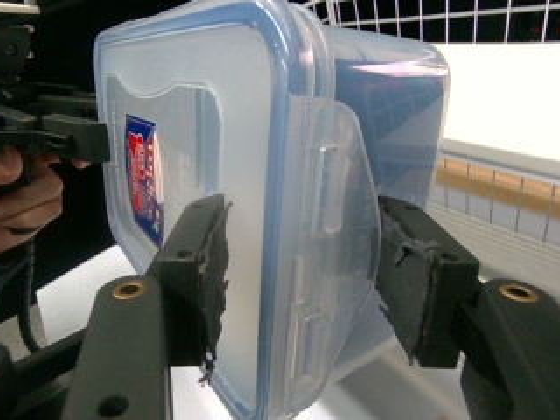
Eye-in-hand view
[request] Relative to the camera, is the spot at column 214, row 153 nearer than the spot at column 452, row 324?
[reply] No
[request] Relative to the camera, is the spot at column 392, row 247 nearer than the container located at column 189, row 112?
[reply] Yes
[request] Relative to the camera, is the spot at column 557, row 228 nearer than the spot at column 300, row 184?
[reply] No
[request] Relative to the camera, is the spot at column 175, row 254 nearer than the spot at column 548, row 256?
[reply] Yes
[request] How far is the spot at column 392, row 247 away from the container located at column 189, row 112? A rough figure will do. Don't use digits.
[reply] Eight centimetres
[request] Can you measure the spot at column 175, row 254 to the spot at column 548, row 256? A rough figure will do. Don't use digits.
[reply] Thirty-nine centimetres
